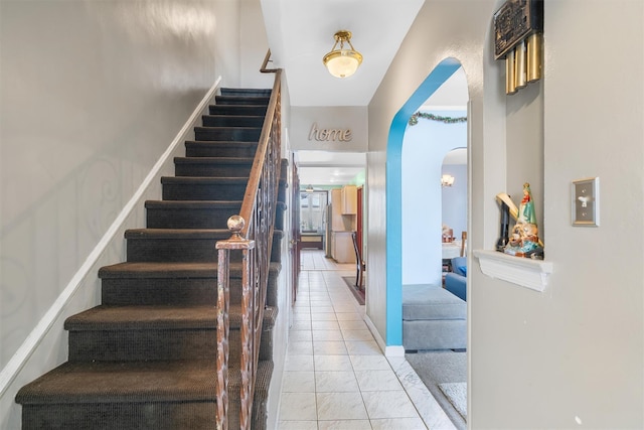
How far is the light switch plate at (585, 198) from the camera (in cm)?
87.4
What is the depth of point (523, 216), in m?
1.167
